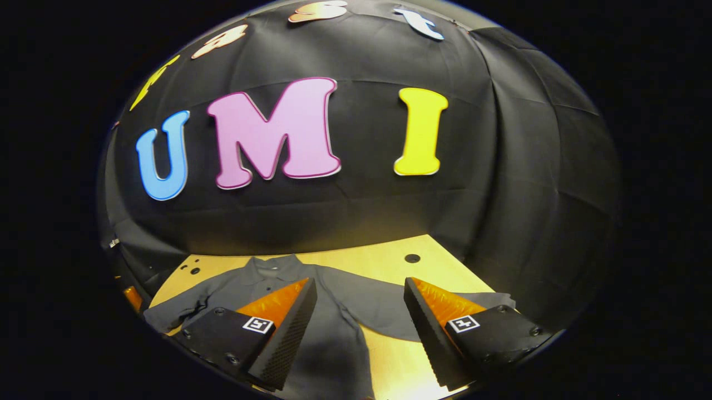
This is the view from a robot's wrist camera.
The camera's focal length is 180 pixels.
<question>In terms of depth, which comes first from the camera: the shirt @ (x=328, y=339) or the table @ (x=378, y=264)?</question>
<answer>shirt</answer>
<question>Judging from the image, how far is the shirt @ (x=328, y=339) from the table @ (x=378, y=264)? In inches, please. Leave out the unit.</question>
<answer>12.4</answer>
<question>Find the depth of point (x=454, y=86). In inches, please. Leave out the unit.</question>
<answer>17.1</answer>
